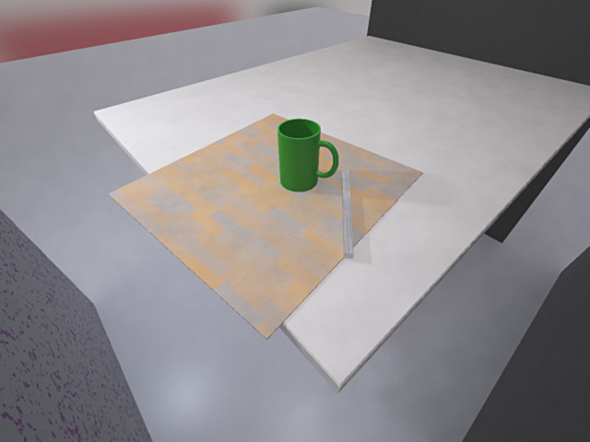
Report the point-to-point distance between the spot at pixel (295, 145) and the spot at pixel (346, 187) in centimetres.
12.1
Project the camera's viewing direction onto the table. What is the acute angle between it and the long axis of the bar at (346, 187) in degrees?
6
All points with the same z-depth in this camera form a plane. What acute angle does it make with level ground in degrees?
45
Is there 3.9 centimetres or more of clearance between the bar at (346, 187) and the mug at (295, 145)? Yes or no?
No.
